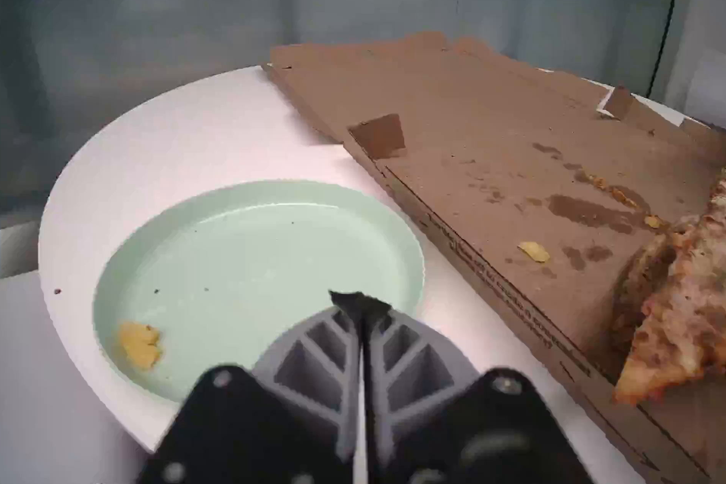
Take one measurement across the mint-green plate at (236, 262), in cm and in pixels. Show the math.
Physical size ≈ 18.5 cm
Edges: (96, 333), (400, 217)
Size in the image = √((400 - 96)² + (333 - 217)²) = 325 px
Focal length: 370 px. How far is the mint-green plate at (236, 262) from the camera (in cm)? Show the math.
Distance = focal length · physical size / size in the image = 370 · 18.5 / 325 = 21.1 cm
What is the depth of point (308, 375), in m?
0.087
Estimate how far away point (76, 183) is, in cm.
32.4
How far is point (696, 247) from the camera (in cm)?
13.1
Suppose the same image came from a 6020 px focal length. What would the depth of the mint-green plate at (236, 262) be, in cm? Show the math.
Distance = focal length · physical size / size in the image = 6020 · 18.5 / 325 = 342.7 cm
